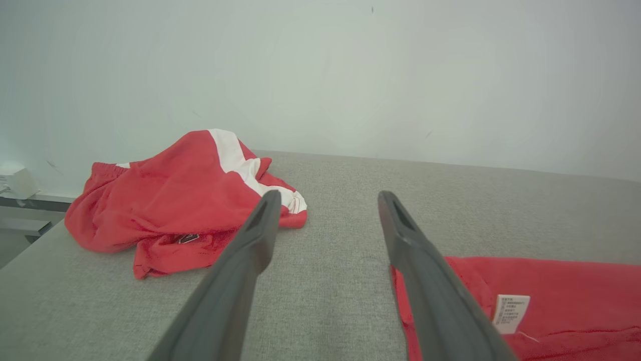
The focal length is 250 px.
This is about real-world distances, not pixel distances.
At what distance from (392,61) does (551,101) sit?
40.1 cm

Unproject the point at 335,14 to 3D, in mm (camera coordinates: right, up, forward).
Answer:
(27, 353, 478)

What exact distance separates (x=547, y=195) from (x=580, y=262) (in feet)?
0.527

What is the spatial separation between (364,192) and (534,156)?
1.957 feet

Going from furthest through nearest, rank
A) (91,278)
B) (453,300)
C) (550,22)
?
(550,22) → (91,278) → (453,300)

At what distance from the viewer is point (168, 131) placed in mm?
602

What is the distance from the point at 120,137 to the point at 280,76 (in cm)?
45.5

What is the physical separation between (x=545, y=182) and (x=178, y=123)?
767mm

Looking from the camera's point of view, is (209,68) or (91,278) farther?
(209,68)

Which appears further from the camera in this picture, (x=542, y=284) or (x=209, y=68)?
(x=209, y=68)

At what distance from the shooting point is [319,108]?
0.571 meters

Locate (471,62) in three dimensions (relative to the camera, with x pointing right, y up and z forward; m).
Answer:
(0.327, 0.279, 0.517)

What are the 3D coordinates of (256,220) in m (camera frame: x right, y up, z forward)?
(-0.024, -0.011, 0.088)

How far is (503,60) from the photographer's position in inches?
20.22

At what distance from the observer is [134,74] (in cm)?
53.8

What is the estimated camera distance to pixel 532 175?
40.5cm

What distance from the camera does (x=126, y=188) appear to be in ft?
0.911

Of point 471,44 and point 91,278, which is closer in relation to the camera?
point 91,278

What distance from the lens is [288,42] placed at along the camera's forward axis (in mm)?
504

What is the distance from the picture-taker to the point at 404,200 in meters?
0.313

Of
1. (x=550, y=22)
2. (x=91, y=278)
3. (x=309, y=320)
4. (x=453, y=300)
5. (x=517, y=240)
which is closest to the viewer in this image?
(x=453, y=300)

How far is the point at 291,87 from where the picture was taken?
549 millimetres

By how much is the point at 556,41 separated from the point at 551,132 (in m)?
0.215
